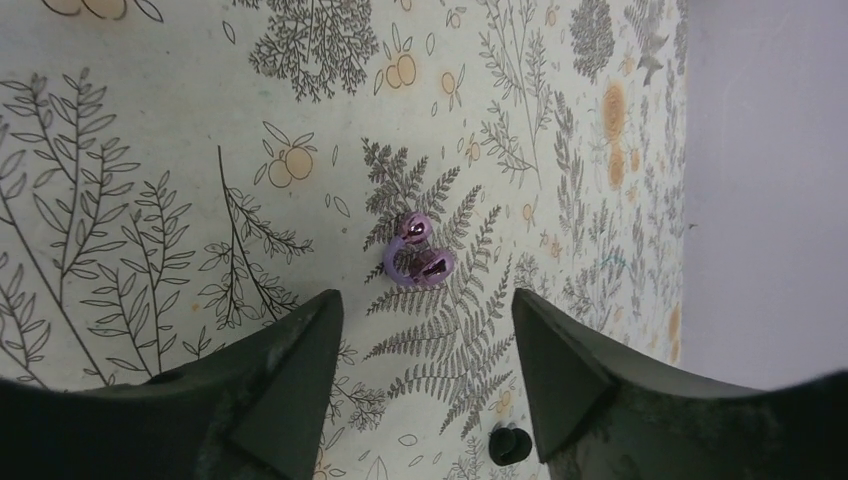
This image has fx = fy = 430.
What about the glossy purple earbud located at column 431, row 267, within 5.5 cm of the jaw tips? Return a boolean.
True
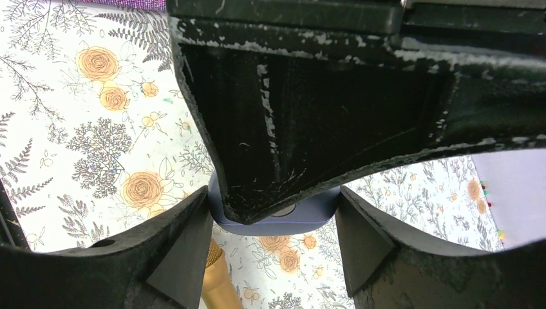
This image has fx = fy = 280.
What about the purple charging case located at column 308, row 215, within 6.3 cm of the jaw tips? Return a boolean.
True
